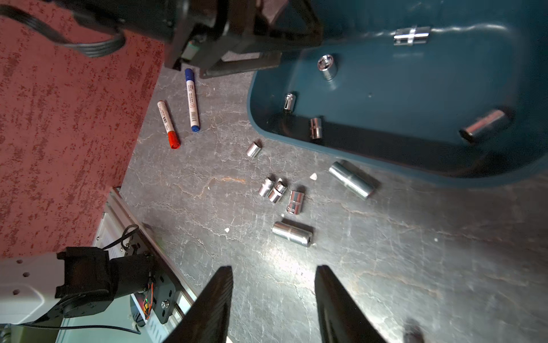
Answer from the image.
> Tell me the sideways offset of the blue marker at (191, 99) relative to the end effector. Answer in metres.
left: 0.165
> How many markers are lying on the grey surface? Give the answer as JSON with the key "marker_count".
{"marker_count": 2}
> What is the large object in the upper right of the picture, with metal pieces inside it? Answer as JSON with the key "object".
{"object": "dark blue bin or tray"}
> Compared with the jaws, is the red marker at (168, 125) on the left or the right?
left
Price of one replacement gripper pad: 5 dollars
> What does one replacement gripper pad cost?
5 dollars
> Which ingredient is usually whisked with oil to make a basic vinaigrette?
Vinegar
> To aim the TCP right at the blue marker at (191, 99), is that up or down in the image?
up
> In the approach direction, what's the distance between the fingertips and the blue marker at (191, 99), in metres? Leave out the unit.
0.349
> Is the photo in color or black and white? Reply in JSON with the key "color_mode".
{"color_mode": "color"}
